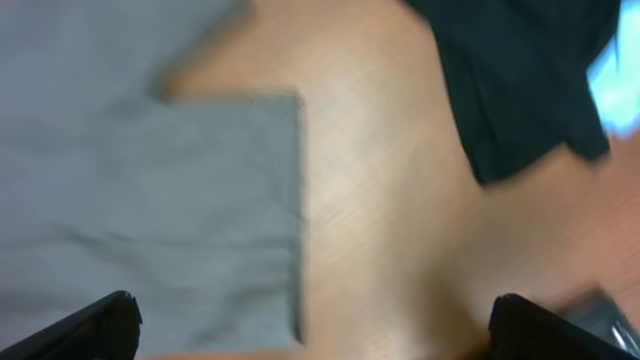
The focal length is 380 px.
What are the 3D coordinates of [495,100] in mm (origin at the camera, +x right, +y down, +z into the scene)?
(168, -76, 359)

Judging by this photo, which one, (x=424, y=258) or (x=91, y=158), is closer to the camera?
(x=424, y=258)

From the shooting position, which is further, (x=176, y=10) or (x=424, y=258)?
(x=176, y=10)

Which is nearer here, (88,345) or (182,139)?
(88,345)

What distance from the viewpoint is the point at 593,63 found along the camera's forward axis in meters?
0.35

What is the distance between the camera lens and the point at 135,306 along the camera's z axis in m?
0.09

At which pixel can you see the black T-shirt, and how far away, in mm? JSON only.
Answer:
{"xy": [528, 63], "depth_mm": 352}

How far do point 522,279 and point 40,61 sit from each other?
595 millimetres

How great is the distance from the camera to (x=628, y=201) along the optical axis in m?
0.35

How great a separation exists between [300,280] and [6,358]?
35.5 cm

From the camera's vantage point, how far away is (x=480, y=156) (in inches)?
14.58

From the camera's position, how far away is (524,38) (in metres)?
0.35

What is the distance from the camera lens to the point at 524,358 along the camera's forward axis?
8.2cm

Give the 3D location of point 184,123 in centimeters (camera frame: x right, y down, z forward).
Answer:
(-15.2, -6.4, 41.9)

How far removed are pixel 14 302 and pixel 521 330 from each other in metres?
0.58

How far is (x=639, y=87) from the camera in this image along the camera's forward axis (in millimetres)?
343

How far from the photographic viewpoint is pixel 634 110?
1.139 ft

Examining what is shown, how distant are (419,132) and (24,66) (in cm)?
47.5
